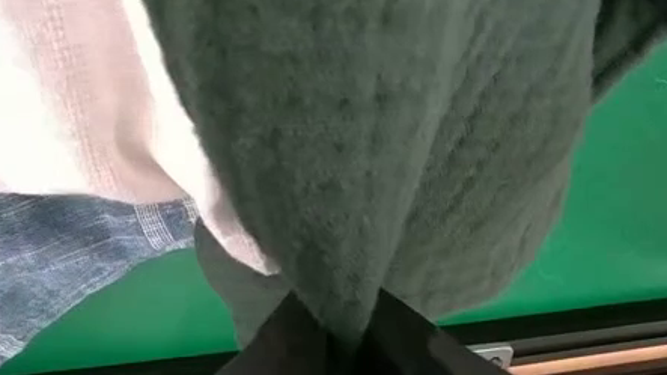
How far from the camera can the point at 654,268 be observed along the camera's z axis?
28.8 centimetres

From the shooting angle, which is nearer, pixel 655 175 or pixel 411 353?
pixel 411 353

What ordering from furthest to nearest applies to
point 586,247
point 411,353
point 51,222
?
point 586,247, point 51,222, point 411,353

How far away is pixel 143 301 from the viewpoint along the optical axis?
0.20 m

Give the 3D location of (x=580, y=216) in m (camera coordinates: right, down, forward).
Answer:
(0.121, 0.015, 0.255)

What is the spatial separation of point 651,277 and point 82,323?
30.2cm

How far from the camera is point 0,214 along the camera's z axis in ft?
0.44

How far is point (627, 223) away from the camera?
0.876 ft

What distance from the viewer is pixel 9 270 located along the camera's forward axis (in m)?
0.14

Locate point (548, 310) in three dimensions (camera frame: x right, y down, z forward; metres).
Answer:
(0.118, 0.069, 0.279)

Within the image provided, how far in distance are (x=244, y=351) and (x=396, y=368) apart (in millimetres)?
21

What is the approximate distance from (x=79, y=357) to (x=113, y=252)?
8.4 centimetres

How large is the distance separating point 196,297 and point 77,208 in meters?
0.08

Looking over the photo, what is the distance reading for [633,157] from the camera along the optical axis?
248mm

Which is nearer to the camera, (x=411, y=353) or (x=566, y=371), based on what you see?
(x=411, y=353)

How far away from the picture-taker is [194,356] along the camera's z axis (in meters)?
0.22

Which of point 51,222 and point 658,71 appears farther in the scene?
point 658,71

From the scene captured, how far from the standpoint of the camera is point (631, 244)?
27.4 centimetres

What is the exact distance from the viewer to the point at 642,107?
0.24 m

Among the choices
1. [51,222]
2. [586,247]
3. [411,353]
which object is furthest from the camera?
[586,247]

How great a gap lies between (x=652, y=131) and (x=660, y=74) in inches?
1.08

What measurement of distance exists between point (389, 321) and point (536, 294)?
0.715 ft

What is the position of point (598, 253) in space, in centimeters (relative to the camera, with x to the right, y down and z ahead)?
(13.8, 3.5, 27.1)
